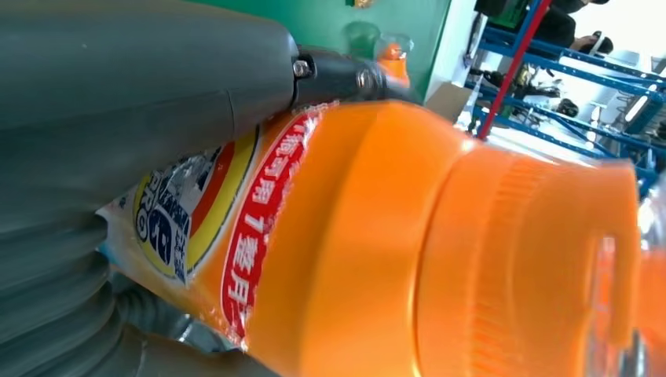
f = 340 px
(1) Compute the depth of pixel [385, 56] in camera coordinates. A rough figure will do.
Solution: Close to 55 centimeters.
